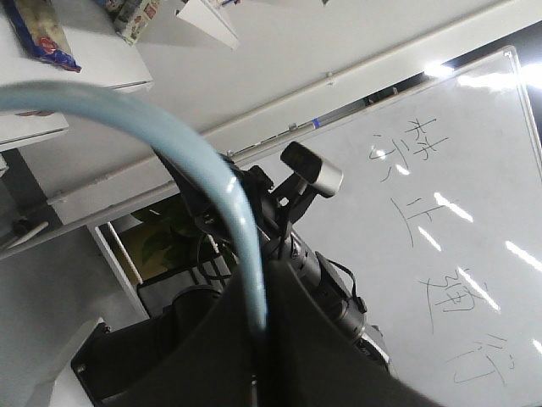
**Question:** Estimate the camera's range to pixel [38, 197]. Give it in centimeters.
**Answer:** 157.3

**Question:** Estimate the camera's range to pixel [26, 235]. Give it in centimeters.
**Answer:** 146.8

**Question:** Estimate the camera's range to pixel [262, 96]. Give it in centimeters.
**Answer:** 142.3

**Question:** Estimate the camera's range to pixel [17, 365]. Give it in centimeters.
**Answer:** 130.6

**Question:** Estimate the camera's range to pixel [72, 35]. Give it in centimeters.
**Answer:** 85.8

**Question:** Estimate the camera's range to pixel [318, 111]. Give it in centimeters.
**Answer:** 143.9

